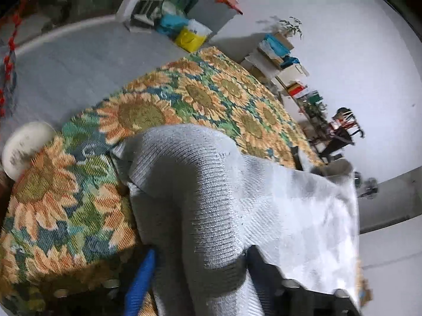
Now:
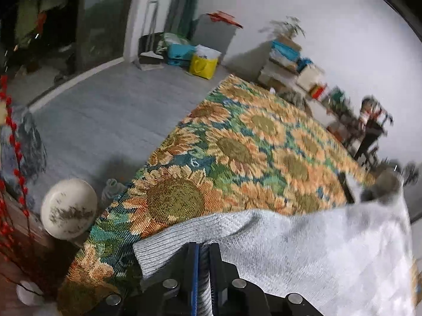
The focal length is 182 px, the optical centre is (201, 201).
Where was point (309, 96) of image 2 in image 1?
[286, 92]
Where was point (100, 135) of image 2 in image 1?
[74, 86]
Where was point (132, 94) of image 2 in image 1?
[114, 52]
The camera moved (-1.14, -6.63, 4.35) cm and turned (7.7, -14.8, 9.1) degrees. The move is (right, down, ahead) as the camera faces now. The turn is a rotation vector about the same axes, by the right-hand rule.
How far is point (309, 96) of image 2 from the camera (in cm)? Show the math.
Same point in image 1: (286, 92)
Lens distortion: too large to triangulate
Estimated depth: about 161.0 cm
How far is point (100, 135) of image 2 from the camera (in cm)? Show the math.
Same point in image 1: (74, 86)
Lens distortion: too large to triangulate
Estimated depth: about 104.2 cm
